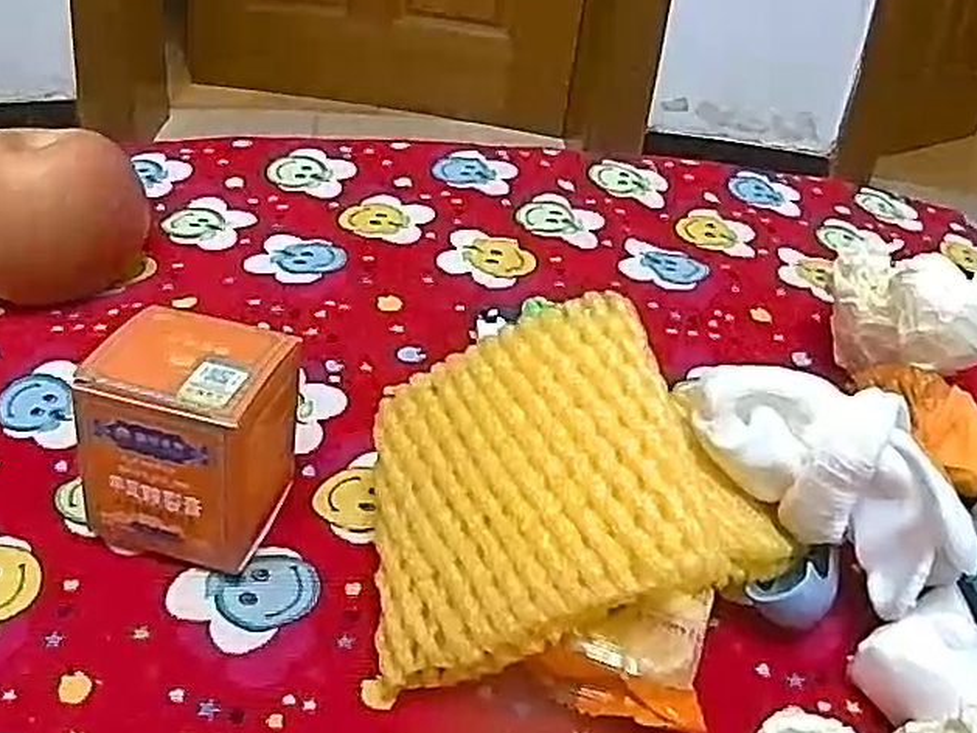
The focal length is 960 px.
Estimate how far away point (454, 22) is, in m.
1.64
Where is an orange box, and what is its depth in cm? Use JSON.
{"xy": [187, 434], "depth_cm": 21.1}
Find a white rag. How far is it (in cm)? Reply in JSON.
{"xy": [844, 465], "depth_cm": 21.9}
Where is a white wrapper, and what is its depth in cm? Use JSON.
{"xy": [952, 685], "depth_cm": 20.8}
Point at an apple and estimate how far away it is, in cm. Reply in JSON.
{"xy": [47, 211], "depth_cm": 29.8}
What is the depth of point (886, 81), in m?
1.47
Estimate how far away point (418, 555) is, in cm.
22.1
